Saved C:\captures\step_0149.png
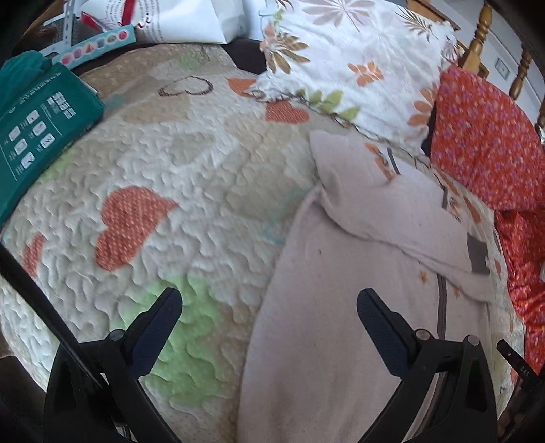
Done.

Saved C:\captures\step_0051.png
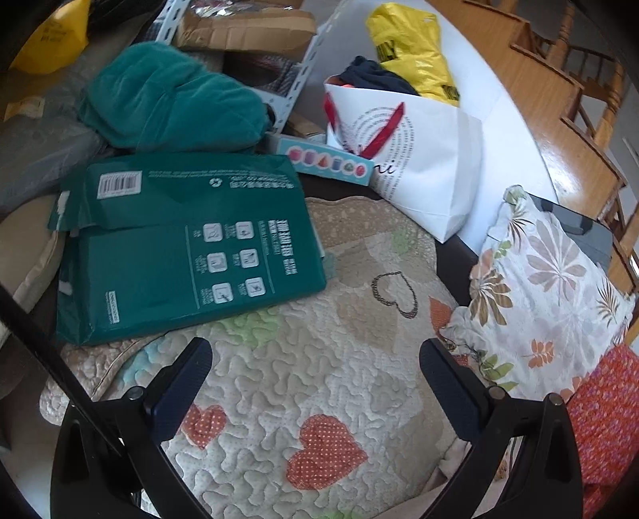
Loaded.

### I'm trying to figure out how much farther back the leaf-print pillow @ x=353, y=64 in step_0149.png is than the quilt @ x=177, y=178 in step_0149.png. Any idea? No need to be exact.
93 millimeters

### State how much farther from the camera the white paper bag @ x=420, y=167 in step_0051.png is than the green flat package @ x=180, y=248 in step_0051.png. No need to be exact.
238 millimeters

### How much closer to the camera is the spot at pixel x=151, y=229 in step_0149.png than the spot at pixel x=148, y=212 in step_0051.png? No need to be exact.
50 millimeters

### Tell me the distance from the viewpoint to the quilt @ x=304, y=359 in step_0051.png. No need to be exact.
274 millimeters

